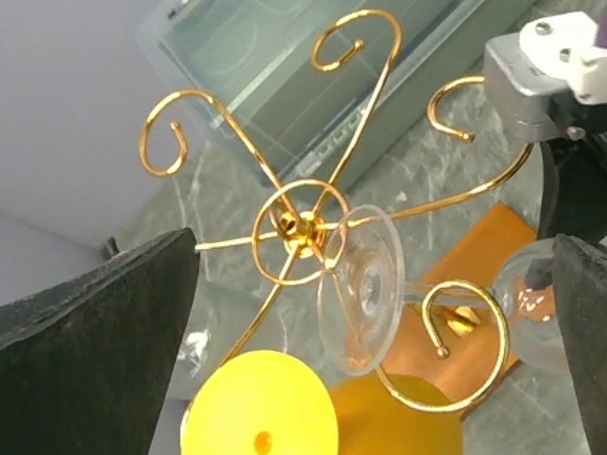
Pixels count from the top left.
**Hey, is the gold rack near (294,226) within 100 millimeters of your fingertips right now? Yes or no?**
no

